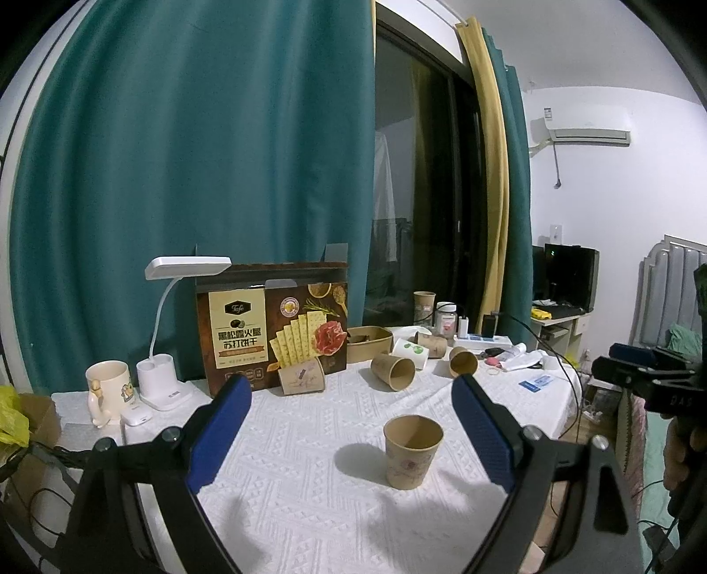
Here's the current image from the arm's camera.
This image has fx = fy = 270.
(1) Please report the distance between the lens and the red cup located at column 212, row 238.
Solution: Not visible.
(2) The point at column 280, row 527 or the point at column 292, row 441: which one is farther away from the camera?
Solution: The point at column 292, row 441.
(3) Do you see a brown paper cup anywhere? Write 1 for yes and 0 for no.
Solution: 1
